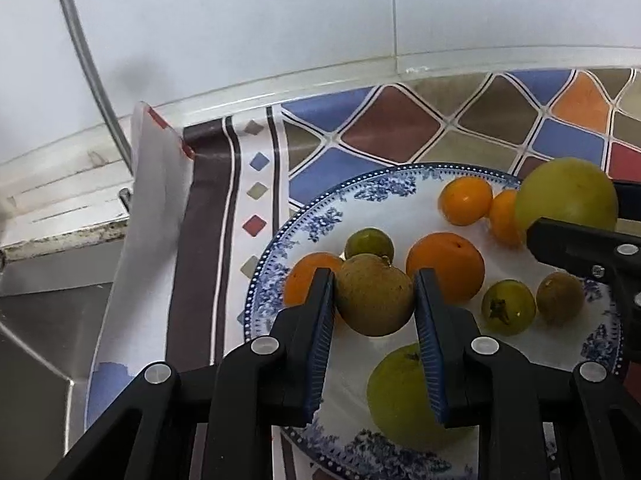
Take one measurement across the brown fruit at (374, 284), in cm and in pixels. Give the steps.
Physical span ≈ 2.7 cm
Opposite edges: (373, 254), (376, 337)
Span in pixels = √((376 − 373)² + (337 − 254)²) = 83 px
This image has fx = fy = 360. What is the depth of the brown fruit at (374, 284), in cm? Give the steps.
Distance = focal length × physical span ÷ span in pixels = 360 × 2.7 ÷ 83 = 11.7 cm
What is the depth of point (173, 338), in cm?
18.2
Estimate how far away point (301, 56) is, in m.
0.294
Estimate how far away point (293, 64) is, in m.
0.297
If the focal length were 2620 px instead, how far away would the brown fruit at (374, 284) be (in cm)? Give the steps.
Distance = focal length × physical span ÷ span in pixels = 2620 × 2.7 ÷ 83 = 85.2 cm
